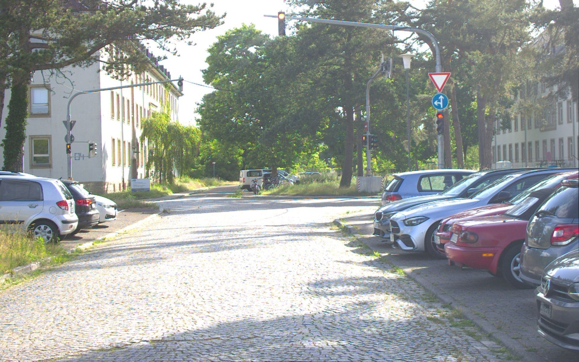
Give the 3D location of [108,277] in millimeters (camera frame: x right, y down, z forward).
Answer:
(-2630, 1451, 15135)

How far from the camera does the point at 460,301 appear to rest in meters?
12.2

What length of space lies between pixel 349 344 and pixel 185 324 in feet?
6.15

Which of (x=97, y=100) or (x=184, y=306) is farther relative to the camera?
(x=97, y=100)

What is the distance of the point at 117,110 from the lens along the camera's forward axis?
73.9m

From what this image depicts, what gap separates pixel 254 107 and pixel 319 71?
1094 centimetres

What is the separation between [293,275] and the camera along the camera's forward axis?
15.0 m

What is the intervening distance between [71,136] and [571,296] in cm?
6507

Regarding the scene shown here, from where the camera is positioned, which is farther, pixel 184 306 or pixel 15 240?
pixel 15 240

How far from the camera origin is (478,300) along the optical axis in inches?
482

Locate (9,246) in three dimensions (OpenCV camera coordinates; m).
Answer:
(-4.86, 1.19, 18.07)

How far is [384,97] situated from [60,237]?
43576 mm

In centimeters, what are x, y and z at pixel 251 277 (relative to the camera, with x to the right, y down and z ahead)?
(-50, 141, 1467)

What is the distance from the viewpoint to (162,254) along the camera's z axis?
19.3 metres

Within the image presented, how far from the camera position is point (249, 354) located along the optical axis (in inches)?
333

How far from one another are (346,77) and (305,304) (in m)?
54.4

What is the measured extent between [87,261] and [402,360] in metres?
11.3

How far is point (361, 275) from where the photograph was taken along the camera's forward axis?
1512 centimetres

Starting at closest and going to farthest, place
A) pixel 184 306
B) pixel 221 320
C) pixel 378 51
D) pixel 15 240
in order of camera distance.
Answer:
pixel 221 320 → pixel 184 306 → pixel 15 240 → pixel 378 51

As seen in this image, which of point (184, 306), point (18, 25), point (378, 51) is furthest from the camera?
point (378, 51)

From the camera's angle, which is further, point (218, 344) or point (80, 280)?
point (80, 280)

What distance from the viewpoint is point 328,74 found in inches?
2614

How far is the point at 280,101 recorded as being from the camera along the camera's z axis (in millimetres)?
77256
